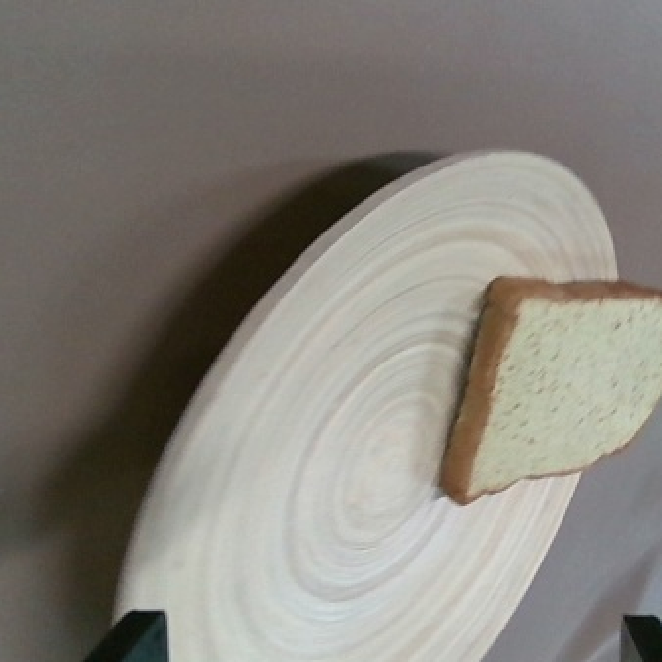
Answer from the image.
Does the end effector need a leftward or rightward shift to align with the plate at (339, 530)?
(1) right
(2) left
(2) left
Let me know the depth of the plate at (339, 530).
(1) 85 cm
(2) 136 cm
(3) 53 cm
(4) 33 cm
(4) 33 cm
